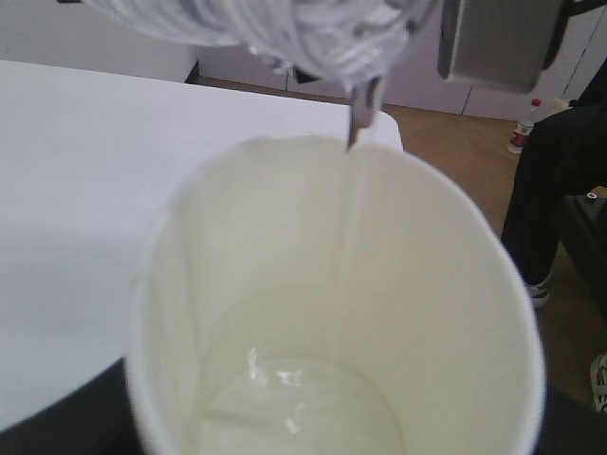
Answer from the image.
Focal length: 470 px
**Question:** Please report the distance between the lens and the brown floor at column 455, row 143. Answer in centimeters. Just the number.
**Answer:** 199.7

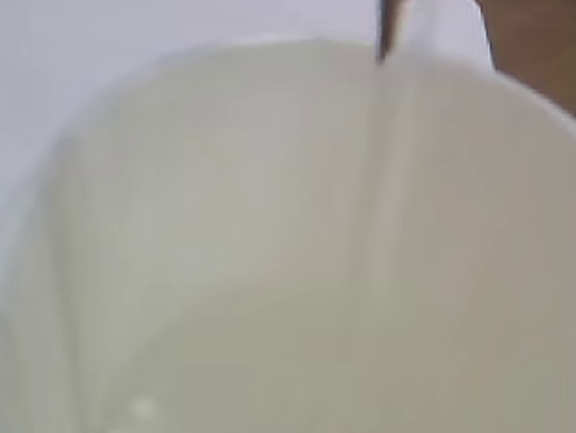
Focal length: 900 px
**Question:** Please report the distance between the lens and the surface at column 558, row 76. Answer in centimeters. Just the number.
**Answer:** 187.3

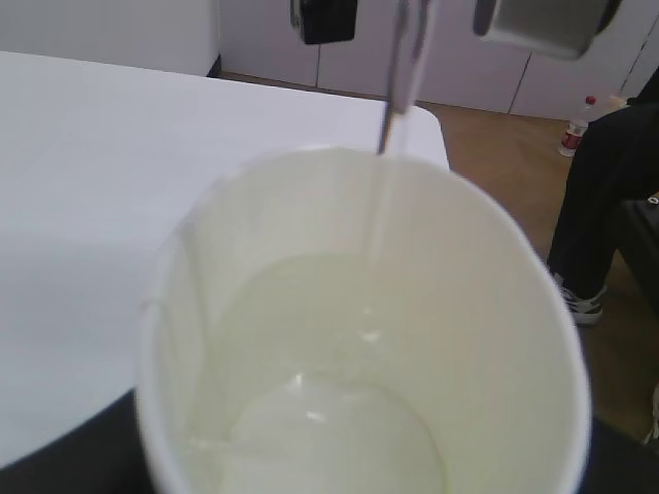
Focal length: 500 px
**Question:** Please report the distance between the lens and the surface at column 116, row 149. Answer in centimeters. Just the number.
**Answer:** 38.1

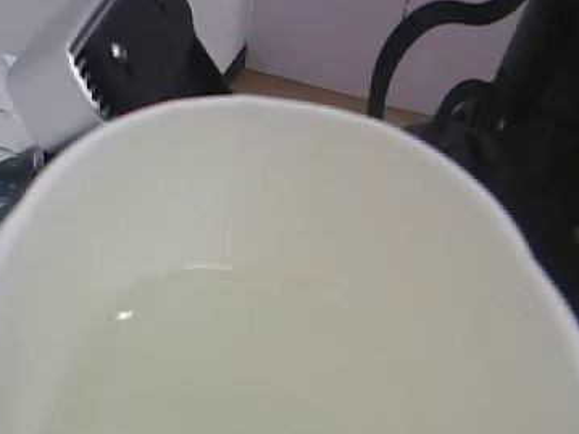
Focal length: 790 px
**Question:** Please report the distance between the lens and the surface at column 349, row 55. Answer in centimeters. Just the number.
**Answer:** 222.1

